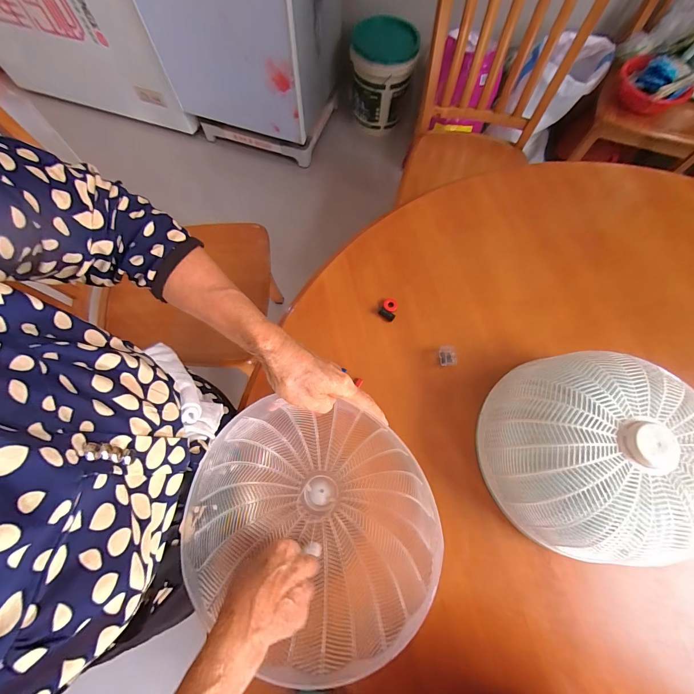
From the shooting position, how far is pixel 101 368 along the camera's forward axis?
242mm

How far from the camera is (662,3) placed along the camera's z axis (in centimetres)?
115.6

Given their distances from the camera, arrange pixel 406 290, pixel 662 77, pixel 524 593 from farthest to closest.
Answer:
pixel 662 77, pixel 406 290, pixel 524 593

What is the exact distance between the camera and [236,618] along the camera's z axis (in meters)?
0.269

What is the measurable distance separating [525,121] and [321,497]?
1253mm

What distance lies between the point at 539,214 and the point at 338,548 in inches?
24.61

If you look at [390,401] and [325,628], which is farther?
[390,401]

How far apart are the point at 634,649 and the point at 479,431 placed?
291mm

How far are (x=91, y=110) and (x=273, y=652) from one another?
7.507 ft

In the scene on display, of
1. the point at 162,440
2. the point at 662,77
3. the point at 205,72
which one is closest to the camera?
the point at 162,440

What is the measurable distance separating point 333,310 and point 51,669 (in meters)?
0.437

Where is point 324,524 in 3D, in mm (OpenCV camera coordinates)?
(-28, 223, 415)

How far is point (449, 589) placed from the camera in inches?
15.99

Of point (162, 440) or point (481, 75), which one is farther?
point (481, 75)

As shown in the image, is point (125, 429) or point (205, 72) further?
point (205, 72)

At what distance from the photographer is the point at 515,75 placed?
118.9 cm

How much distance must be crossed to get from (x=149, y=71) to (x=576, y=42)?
59.28 inches

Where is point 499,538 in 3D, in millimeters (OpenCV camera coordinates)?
(194, 244, 420)

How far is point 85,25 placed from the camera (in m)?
1.256

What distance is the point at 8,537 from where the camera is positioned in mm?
148

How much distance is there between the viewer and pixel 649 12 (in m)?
1.186

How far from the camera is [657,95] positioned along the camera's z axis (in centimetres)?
107.5

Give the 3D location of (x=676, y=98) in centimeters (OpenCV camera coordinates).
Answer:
(108.3, -81.7, 108.3)
